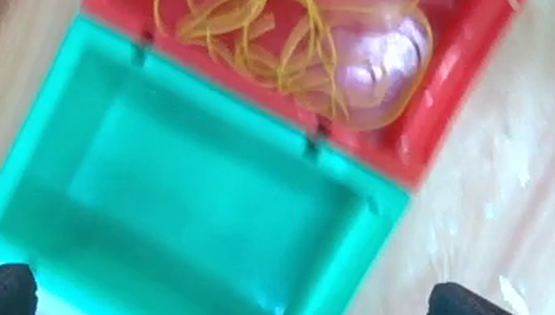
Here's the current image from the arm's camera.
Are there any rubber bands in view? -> Yes, there are what look like several rubber bands.
So how far away from us is the spot at pixel (x=461, y=279) in this picture? A rough figure will do. -> 38cm
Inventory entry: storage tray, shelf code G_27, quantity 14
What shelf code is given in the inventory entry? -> G_27
Based on this photo, what's the distance between the spot at pixel (x=461, y=279) and the green bin at (x=182, y=177)? A rough figure will do. -> 17cm
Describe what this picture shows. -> A blurry close-up shows an empty teal-green bin next to a red one holding yellowish rubber bands and a shiny purplish object, on a pale, glossy surface.
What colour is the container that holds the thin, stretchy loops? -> Red.
